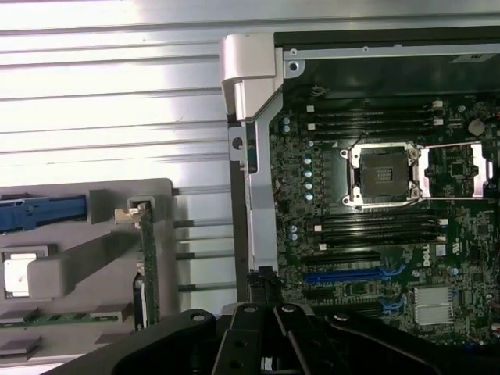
Width-wise, the CPU socket comes in at 3.2 inches.
Between the CPU socket at (383,168) and the motherboard at (386,189), the distance is 1.0 inches.
